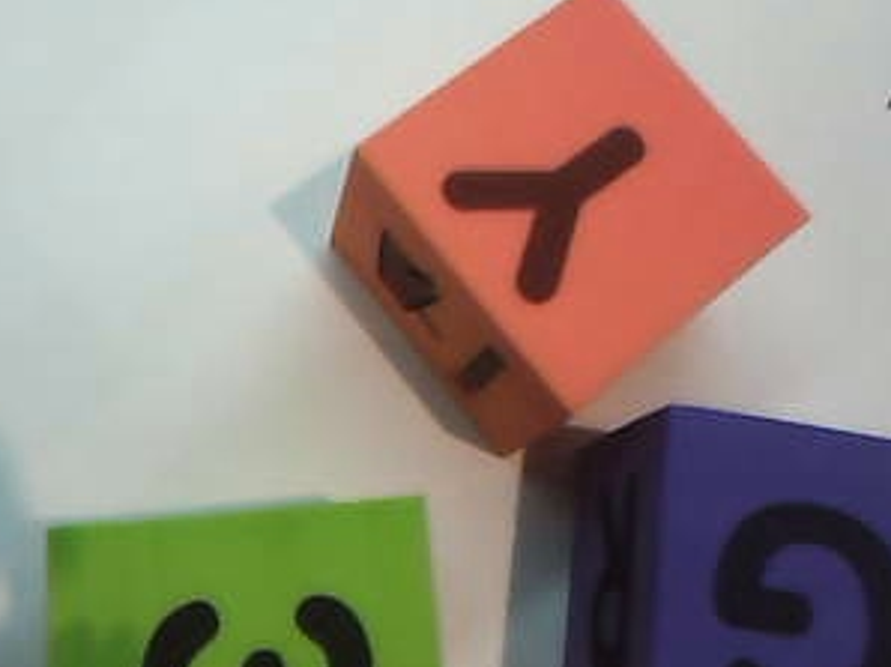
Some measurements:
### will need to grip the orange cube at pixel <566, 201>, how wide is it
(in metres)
0.065 metres

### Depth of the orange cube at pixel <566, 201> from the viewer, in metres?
0.202 metres

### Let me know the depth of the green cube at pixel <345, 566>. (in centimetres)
18.2 centimetres

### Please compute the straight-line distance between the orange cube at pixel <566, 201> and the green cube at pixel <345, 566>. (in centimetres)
6.2 centimetres

